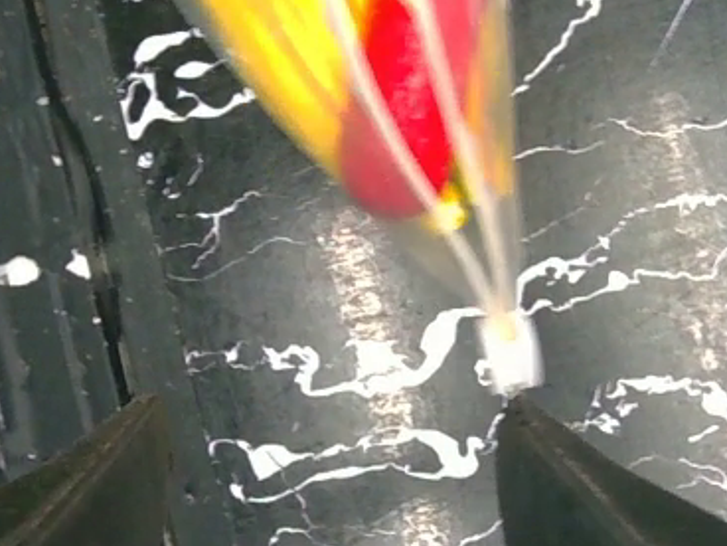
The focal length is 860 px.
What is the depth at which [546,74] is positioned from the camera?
325 millimetres

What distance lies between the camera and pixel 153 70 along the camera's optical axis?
1.186 feet

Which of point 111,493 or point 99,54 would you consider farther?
point 99,54

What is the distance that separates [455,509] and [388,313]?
0.267 feet

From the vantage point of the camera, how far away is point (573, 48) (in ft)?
1.06

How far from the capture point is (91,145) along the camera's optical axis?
0.37 m

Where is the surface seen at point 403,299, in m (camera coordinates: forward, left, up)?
(0.339, -0.016, -0.011)

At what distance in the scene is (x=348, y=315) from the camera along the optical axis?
0.34 metres

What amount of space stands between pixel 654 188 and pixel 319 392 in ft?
0.49

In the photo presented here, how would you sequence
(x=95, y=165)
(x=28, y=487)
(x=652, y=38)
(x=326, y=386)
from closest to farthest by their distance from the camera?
(x=28, y=487) → (x=652, y=38) → (x=326, y=386) → (x=95, y=165)

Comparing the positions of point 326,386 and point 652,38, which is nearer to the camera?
point 652,38

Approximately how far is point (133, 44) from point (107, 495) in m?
0.30

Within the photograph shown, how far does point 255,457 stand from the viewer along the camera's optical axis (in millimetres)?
354

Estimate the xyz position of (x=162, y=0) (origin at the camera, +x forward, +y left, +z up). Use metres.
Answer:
(0.361, 0.084, 0.114)

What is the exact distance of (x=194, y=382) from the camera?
36.1cm

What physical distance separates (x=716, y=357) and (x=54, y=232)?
27.7 cm

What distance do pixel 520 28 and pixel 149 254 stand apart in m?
0.18

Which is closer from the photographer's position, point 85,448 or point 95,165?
point 85,448

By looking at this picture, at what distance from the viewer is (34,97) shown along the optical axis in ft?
1.24

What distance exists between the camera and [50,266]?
377 mm

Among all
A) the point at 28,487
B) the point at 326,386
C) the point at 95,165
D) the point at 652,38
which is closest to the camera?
the point at 28,487

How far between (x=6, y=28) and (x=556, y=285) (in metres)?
0.26

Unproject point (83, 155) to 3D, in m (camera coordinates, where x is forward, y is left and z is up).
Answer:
(0.373, 0.122, 0.051)
